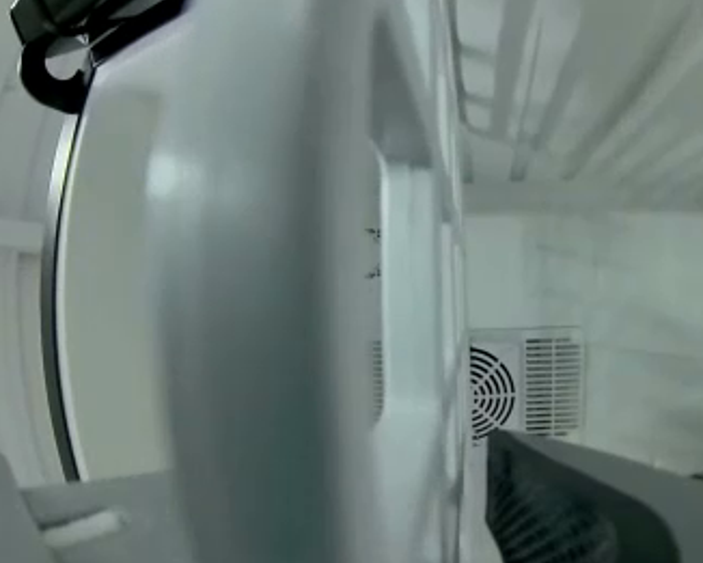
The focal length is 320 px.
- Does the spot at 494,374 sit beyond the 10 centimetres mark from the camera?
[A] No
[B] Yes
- B
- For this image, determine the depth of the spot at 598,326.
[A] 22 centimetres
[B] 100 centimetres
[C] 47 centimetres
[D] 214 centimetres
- A
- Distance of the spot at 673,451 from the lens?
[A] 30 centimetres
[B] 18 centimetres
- B
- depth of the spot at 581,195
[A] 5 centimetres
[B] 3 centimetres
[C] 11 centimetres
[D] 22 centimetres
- D
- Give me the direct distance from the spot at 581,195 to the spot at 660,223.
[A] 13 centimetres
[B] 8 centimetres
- B
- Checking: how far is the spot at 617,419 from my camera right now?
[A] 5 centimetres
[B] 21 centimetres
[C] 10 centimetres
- B
